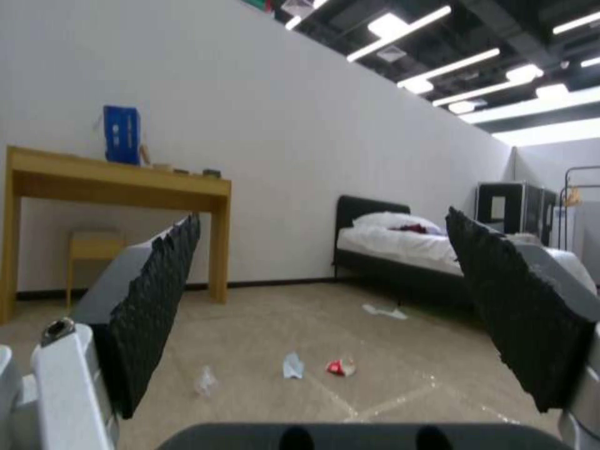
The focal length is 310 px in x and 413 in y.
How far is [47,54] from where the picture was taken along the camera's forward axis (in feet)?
7.057

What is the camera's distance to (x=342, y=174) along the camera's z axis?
3.812 m

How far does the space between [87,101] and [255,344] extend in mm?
1885

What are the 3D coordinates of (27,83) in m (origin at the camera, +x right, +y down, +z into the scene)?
(-1.891, -0.730, 2.099)

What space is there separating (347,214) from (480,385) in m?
2.348

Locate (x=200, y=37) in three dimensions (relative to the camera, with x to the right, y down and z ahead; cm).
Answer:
(-91.3, -128.2, 276.9)

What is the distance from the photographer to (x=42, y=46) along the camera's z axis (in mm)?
2140

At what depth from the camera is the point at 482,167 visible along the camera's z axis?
5795 millimetres

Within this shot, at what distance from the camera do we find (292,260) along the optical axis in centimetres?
342.0

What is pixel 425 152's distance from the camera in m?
4.755

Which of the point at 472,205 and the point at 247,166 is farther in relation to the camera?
the point at 472,205

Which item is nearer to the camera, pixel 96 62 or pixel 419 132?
pixel 96 62

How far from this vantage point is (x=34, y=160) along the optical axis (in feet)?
6.093

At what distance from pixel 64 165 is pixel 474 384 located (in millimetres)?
2634

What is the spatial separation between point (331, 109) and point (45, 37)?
265.4 centimetres

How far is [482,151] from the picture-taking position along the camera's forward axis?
577.2 centimetres

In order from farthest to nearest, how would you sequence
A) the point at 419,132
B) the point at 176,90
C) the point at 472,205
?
the point at 472,205 → the point at 419,132 → the point at 176,90

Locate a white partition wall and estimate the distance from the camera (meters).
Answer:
(262, 125), 3.166 meters
